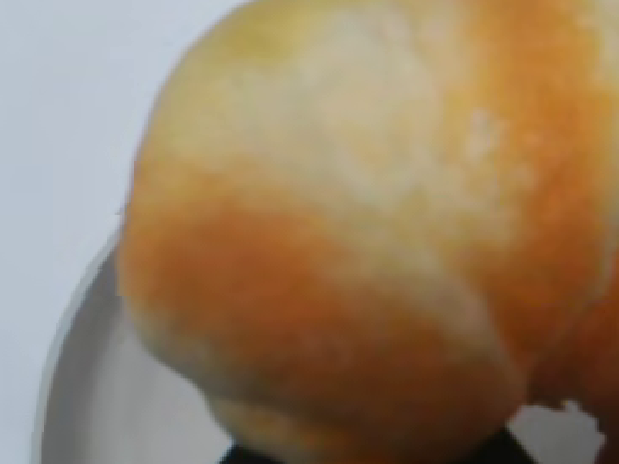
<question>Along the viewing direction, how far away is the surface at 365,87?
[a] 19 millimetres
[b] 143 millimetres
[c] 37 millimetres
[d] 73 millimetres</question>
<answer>[d]</answer>
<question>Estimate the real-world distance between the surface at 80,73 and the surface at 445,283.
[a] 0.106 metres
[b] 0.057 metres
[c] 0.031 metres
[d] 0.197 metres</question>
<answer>[d]</answer>
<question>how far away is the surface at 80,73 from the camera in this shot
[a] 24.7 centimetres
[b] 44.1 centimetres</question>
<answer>[a]</answer>
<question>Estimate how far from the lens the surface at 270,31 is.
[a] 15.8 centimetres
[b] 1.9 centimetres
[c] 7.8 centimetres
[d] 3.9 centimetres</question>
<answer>[c]</answer>
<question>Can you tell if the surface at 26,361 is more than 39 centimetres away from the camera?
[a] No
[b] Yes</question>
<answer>[a]</answer>
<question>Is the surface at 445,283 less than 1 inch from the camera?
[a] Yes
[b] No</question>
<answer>[b]</answer>
